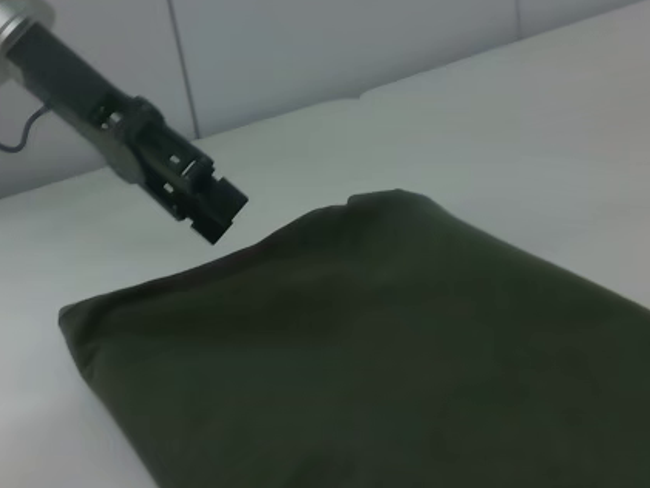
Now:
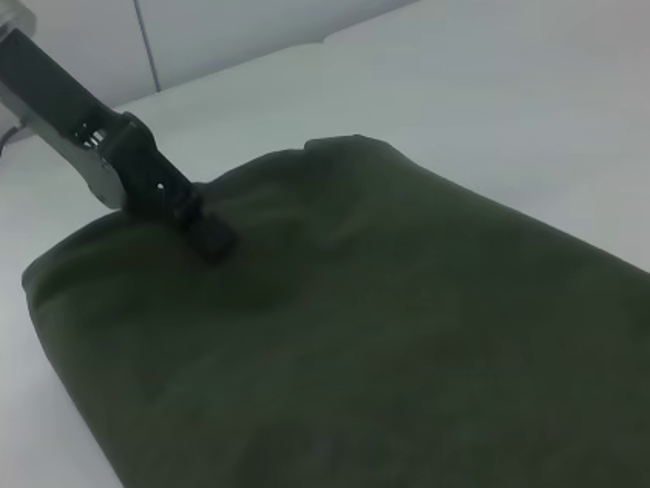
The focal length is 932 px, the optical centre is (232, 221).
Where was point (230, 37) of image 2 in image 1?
[270, 90]
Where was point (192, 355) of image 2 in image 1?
[235, 386]
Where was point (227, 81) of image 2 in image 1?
[266, 130]
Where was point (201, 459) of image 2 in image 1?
[245, 483]
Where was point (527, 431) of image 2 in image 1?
[561, 468]
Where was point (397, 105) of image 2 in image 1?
[433, 160]
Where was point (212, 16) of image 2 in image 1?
[253, 68]
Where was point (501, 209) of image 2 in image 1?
[536, 260]
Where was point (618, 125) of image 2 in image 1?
[649, 187]
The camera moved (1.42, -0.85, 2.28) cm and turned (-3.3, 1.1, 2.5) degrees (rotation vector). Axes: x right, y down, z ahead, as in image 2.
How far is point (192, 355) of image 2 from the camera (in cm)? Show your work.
Match in image 1: (235, 386)
Lens distortion: small
Corrected for the turn = (235, 386) rotated by (3.3, -1.1, -2.5) degrees = (223, 331)
Disparity in x = 223 − 192 = 31 px
Pixels from centre = 223 − 232 = -9 px
Depth = (focal length × move right − pixels from centre × move ahead) / disparity = (932 × 1.42 − (-9) × 2.28) / 31 = (1323.44 − (-20.52)) / 31 = 1343.96 / 31 = 43.4 cm
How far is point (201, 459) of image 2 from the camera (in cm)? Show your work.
Match in image 1: (245, 483)
Lens distortion: small
Corrected for the turn = (245, 483) rotated by (3.3, -1.1, -2.5) degrees = (237, 425)
Disparity in x = 237 − 201 = 36 px
Pixels from centre = 237 − 232 = 5 px
Depth = (focal length × move right − pixels from centre × move ahead) / disparity = (932 × 1.42 − 5 × 2.28) / 36 = (1323.44 − 11.4) / 36 = 1312.04 / 36 = 36.4 cm
